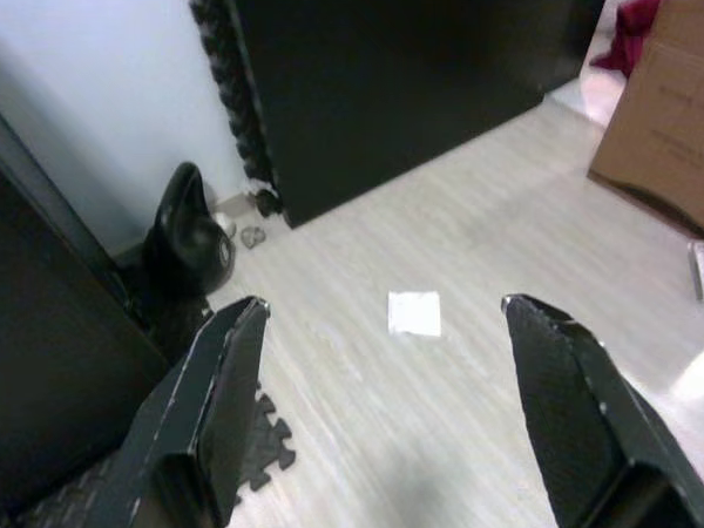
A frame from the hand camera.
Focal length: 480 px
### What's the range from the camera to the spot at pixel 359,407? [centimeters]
approx. 82.2 centimeters

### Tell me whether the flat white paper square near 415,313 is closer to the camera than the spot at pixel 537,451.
no

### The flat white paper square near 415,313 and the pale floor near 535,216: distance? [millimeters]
approx. 363 millimeters

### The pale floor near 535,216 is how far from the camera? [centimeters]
approx. 104.3 centimeters

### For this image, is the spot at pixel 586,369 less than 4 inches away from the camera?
yes

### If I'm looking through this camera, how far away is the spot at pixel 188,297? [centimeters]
approx. 95.2 centimeters

